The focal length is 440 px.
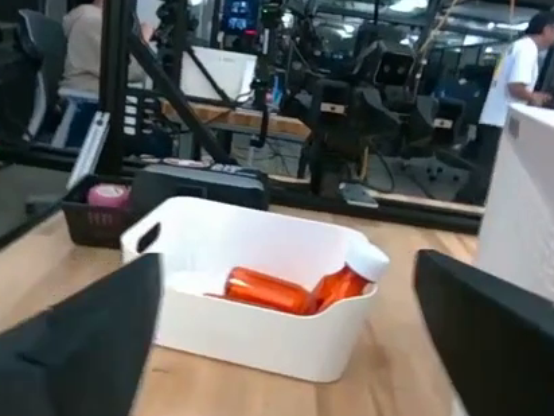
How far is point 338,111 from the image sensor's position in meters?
0.53

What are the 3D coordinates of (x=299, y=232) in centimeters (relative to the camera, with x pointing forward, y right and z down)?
(43.6, 2.1, 2.4)

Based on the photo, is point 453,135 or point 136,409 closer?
point 136,409

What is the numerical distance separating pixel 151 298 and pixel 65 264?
404 mm

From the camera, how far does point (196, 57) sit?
1.85 meters

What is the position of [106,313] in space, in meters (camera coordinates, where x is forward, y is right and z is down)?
(0.074, -0.029, 0.018)

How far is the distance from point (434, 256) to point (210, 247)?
363 millimetres

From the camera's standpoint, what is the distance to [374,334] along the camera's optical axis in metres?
0.43

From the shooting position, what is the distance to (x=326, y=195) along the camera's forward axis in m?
0.73

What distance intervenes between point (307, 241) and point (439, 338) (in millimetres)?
338

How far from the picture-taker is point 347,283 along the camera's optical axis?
0.33 meters

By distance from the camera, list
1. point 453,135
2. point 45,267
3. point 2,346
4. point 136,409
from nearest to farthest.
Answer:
point 2,346
point 136,409
point 45,267
point 453,135

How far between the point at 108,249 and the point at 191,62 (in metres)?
1.51

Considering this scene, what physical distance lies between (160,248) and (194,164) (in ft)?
0.79

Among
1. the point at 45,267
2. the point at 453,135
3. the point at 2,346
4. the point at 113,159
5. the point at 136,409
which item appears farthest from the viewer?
the point at 113,159

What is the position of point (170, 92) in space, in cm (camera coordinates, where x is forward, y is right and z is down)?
(68.1, -16.8, -18.1)

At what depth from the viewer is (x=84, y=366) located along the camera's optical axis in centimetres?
6.7

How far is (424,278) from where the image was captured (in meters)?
0.10

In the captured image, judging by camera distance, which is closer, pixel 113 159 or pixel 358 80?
pixel 358 80

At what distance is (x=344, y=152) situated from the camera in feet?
2.32

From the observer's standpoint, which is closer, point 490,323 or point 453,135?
point 490,323

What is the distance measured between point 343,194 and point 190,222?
1.186ft

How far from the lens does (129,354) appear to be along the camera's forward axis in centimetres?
8.5
